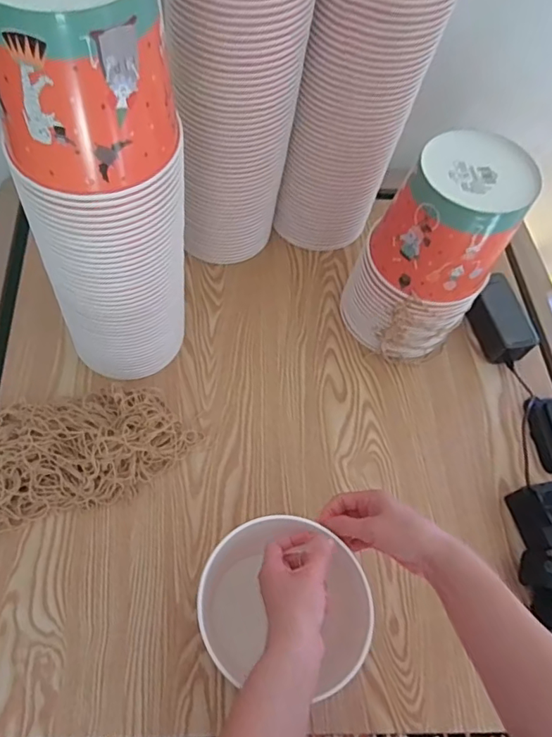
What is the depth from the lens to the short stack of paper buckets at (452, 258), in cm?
65.7
